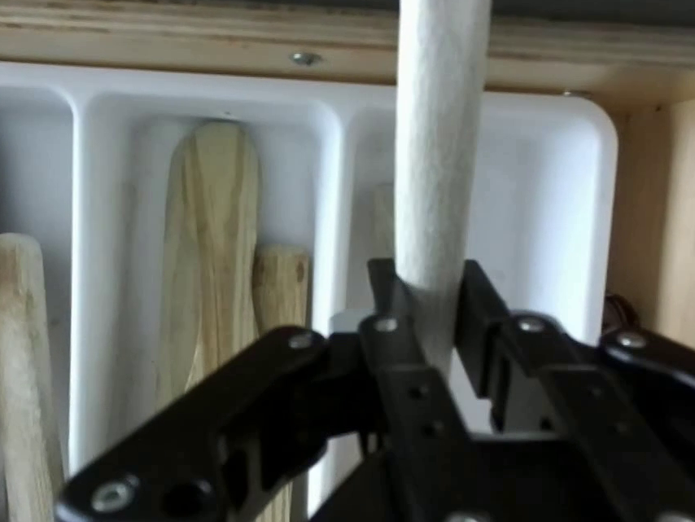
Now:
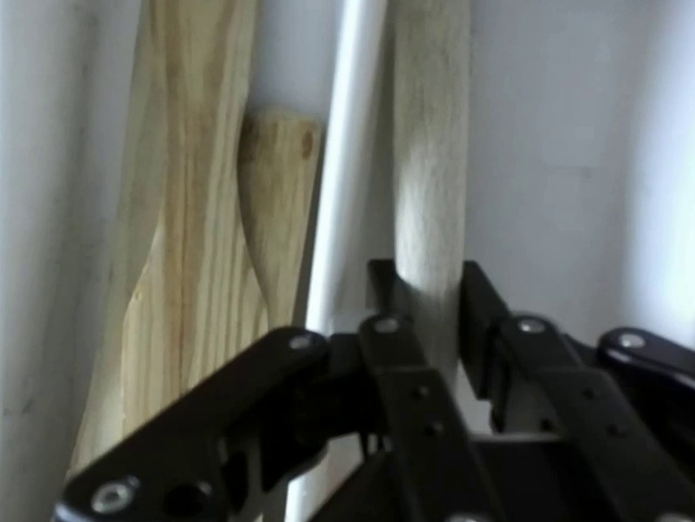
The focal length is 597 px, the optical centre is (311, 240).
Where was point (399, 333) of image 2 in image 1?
on the gripper
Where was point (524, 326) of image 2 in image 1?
on the gripper
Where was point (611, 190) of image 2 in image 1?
[523, 184]
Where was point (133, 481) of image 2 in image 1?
on the gripper
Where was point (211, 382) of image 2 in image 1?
on the gripper
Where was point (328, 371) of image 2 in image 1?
on the gripper
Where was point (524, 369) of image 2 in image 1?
on the gripper
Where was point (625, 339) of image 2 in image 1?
on the gripper
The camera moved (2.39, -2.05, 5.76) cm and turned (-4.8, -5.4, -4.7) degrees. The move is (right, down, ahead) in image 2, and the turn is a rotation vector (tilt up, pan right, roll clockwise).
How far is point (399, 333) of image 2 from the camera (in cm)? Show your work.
Same point in image 1: it moves with the camera, so can't triangulate
Depth ~ 12.6 cm
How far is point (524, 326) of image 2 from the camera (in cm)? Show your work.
Same point in image 1: it moves with the camera, so can't triangulate
Depth ~ 12.8 cm
